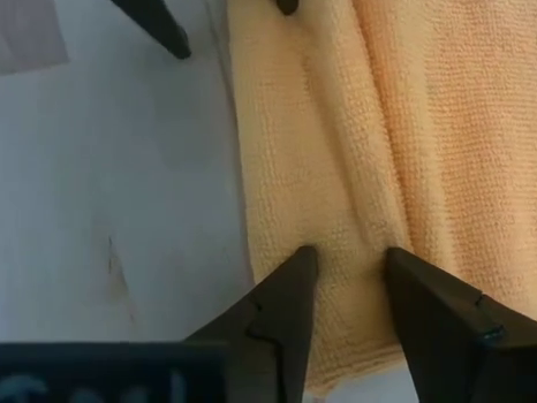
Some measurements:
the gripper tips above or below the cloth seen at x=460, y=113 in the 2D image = below
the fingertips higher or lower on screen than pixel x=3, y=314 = higher
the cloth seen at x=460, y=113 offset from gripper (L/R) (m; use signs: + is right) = 0.038
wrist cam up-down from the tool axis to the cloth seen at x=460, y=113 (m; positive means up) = 0.038
